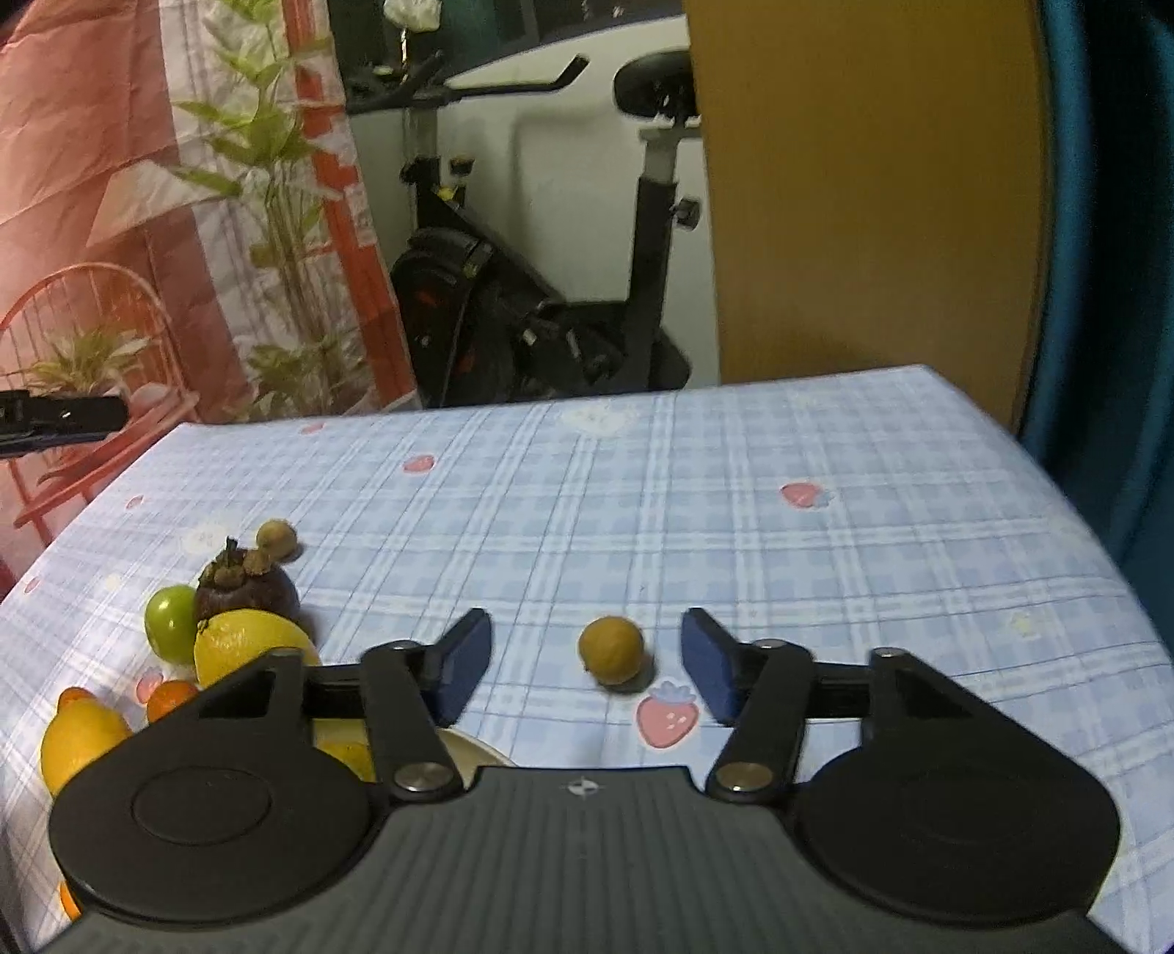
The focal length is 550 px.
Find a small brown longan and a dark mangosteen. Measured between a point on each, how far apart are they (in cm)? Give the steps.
Small brown longan: pixel (611, 650), depth ≈ 20.1 cm
Dark mangosteen: pixel (246, 591), depth ≈ 22.1 cm
Offset in the image plane ≈ 16.8 cm
Depth offset = 22.1 − 20.1 = 2.0 cm
Distance = √(offset in the image plane² + depth offset²) = √(16.8² + 2.0²) = 16.9 cm
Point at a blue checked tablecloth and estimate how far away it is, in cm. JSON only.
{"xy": [734, 529], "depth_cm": 27.5}
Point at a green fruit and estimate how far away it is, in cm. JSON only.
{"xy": [171, 624], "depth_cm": 22.1}
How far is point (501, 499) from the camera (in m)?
0.332
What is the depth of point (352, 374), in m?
1.093
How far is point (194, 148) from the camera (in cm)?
66.4
